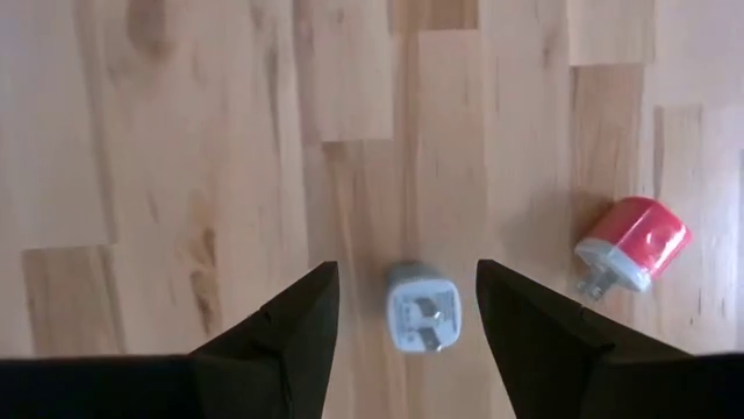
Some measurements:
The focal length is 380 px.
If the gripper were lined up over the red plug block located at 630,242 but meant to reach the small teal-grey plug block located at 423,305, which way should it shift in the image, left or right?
Left.

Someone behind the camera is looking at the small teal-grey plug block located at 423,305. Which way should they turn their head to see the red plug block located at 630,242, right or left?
Right.

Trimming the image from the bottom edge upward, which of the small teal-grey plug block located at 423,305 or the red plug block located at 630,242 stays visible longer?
The red plug block.

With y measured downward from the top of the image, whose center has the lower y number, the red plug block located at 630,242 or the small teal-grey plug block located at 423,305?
The red plug block.

